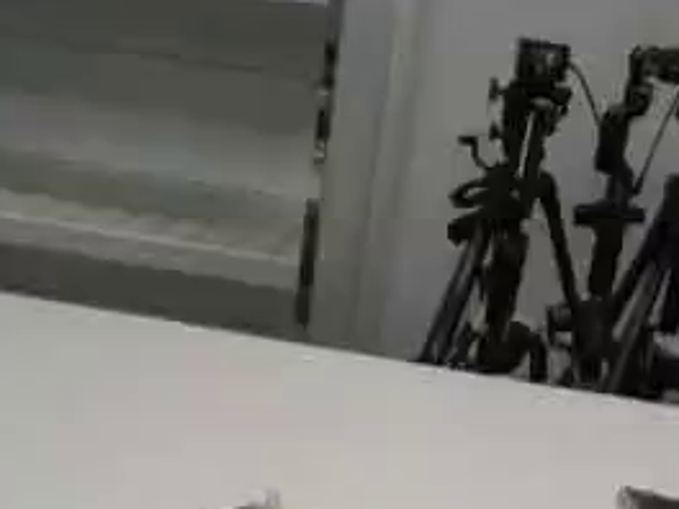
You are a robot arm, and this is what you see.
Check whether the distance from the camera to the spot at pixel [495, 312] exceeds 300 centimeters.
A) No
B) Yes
A
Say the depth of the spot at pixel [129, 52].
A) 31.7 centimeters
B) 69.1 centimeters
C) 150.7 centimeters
C
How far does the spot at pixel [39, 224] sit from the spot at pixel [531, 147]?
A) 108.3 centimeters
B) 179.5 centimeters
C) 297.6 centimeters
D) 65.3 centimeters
D
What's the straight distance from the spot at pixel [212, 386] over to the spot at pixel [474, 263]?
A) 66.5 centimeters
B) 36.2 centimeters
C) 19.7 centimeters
A
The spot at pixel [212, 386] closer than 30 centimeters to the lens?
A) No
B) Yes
A
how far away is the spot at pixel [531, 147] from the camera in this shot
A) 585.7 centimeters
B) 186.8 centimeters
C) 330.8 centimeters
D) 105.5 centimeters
D
